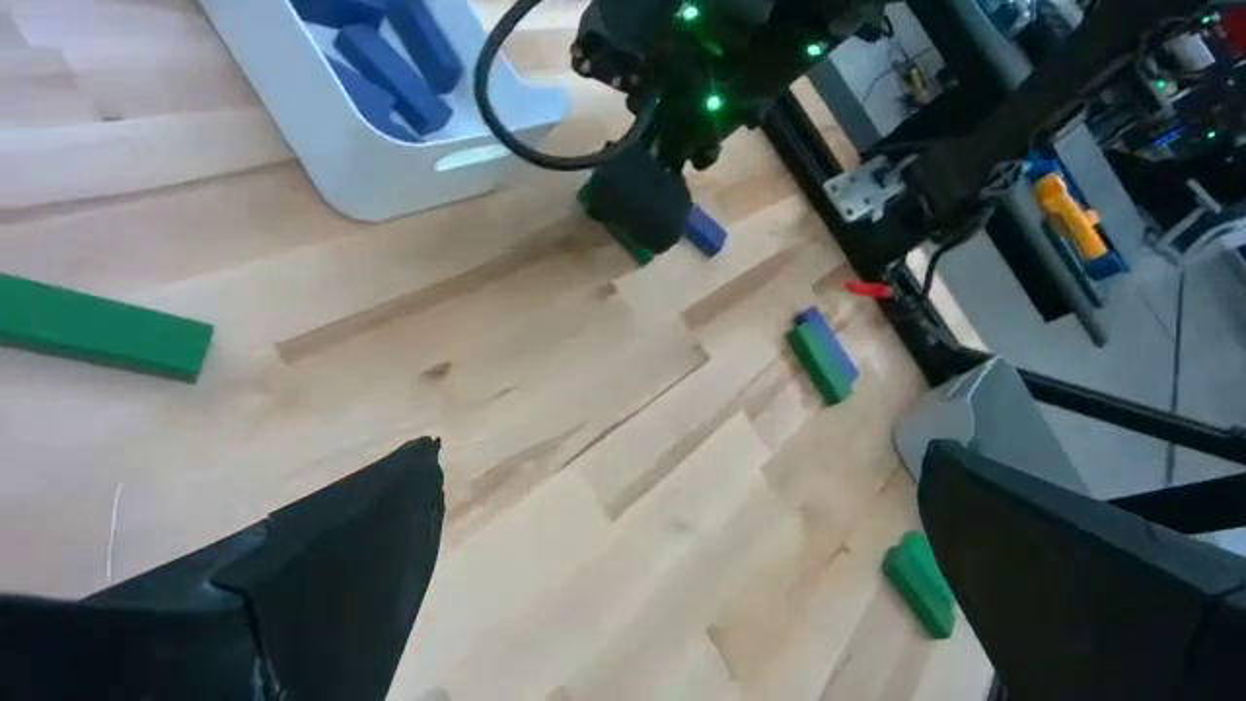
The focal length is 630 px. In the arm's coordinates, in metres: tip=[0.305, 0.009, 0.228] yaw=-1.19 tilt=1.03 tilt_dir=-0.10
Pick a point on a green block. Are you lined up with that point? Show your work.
Green block: pixel (63, 322)
Going straight down, the gripper lands at: (327, 611)
Error right in the image ≈ -0.125 m
Error up in the image ≈ 0.096 m
Image right, in the arm's axes = (cos(yaw), sin(yaw)) = (cos(-1.19), sin(-1.19)) = (0.372, -0.928)
Image up, in the arm's axes = (-sin(yaw), cos(yaw)) = (0.928, 0.372)
Move = error right × image right + error up × image up = -0.125 × (0.372, -0.928) + 0.096 × (0.928, 0.372) = (0.043, 0.152) m
Goal = tip + move = (0.305, 0.009) + (0.043, 0.152) = (0.348, 0.161) m
Length of the move = √(0.043² + 0.152²) = 0.158 m
Lined up (within 0.02 m)? 0.158 ≥ 0.02, so no
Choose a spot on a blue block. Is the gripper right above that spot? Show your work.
Blue block: pixel (365, 49)
Going straight down, the gripper lands at: (327, 611)
Error right in the image ≈ -0.055 m (measured parallel to the ground, though from here the point appears right of the landing spot)
Error up in the image ≈ 0.314 m
Image right, in the arm's axes = (cos(yaw), sin(yaw)) = (cos(-1.19), sin(-1.19)) = (0.372, -0.928)
Image up, in the arm's axes = (-sin(yaw), cos(yaw)) = (0.928, 0.372)
Move = error right × image right + error up × image up = -0.055 × (0.372, -0.928) + 0.314 × (0.928, 0.372) = (0.271, 0.168) m
Goal = tip + move = (0.305, 0.009) + (0.271, 0.168) = (0.576, 0.177) m
Length of the move = √(0.271² + 0.168²) = 0.319 m
Lined up (within 0.02 m)? 0.319 ≥ 0.02, so no
